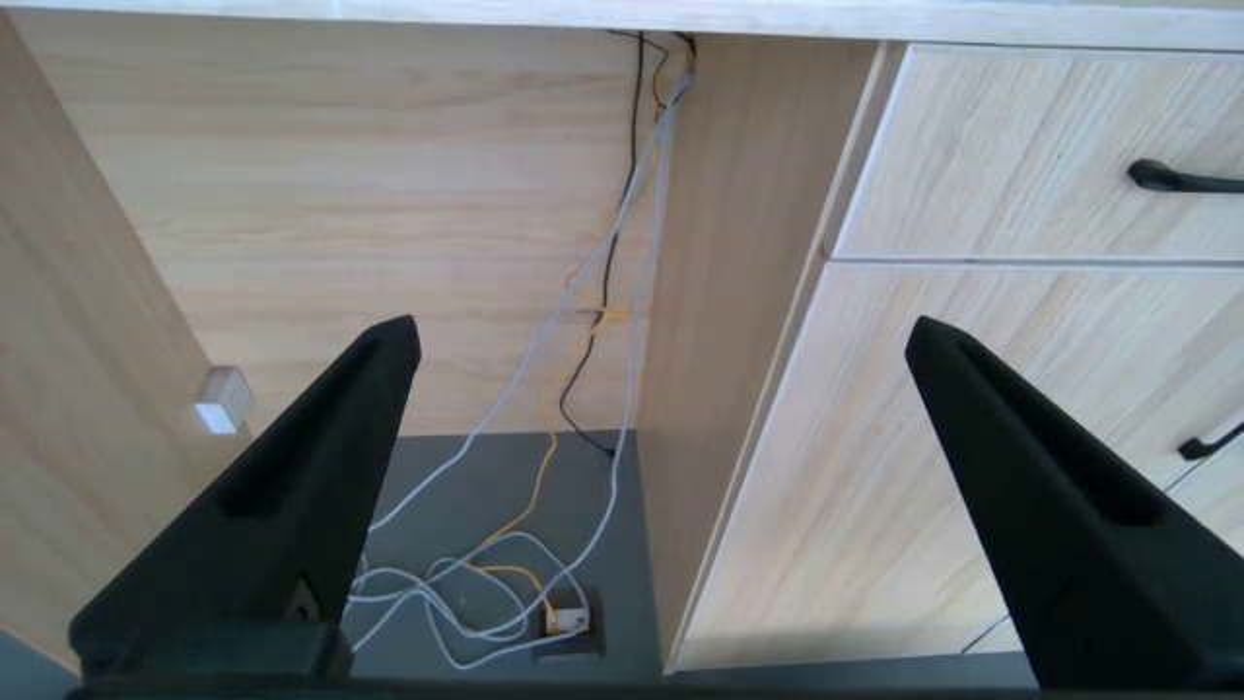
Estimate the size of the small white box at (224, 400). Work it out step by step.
Actual size ≈ 10.8 cm
Endpoints: (211, 432), (238, 369)
Size in the image = sqrt((238 - 211)^2 + (432 - 369)^2) = 69 px
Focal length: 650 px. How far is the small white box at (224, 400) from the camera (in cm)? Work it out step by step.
Distance from the camera = focal length * actual size / size in the image = 650 * 10.8 / 69 = 101.7 cm
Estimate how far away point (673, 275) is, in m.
0.848
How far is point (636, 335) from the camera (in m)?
1.103
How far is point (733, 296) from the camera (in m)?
0.574
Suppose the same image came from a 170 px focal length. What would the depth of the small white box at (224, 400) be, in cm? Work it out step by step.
Distance from the camera = focal length * actual size / size in the image = 170 * 10.8 / 69 = 26.6 cm
